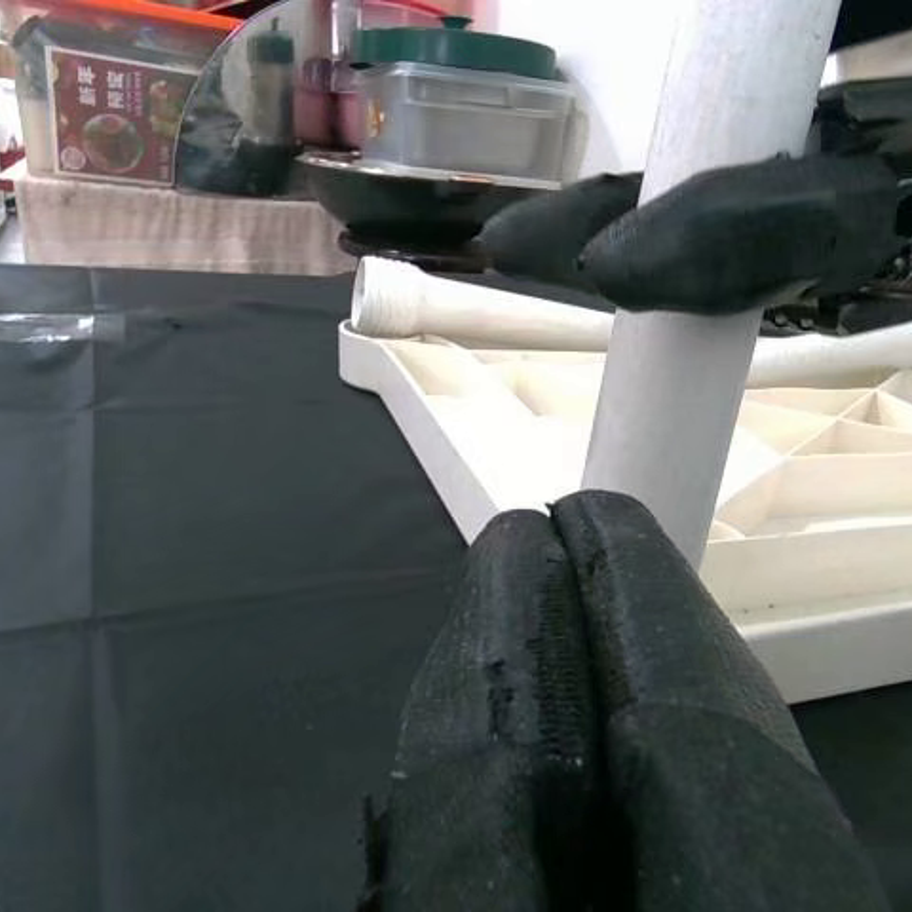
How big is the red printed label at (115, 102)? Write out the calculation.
True size: about 15.9 cm
Endpoints: (104, 176), (122, 60)
Size in pixels = sqrt((122 - 104)^2 + (176 - 60)^2) = 117 px
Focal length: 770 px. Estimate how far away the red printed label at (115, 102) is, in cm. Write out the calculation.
Distance from the camera = focal length * true size / size in pixels = 770 * 15.9 / 117 = 104.6 cm
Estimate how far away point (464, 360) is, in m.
0.459
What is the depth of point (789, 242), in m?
0.159
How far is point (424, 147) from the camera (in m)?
1.012
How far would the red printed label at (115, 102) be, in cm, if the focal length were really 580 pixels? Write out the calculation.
Distance from the camera = focal length * true size / size in pixels = 580 * 15.9 / 117 = 78.8 cm
